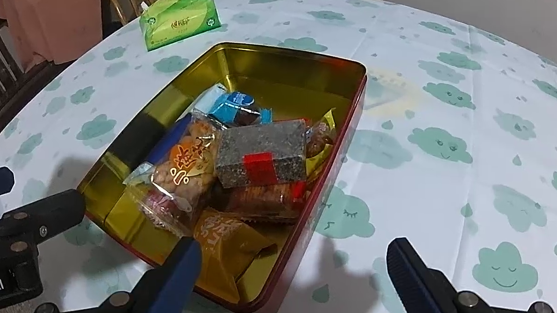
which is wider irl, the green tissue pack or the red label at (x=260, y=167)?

The green tissue pack

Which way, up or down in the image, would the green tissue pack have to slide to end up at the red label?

Down

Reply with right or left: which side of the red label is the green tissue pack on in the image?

Left

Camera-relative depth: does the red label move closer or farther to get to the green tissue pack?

Farther

